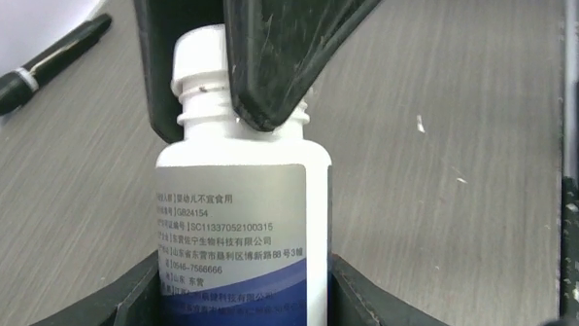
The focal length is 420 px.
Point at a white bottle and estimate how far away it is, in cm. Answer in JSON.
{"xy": [242, 178], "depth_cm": 9.9}
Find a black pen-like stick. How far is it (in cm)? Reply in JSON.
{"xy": [14, 89], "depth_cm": 58.9}
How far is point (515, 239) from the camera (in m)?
0.419
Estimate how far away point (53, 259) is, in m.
0.476
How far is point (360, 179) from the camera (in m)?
0.478
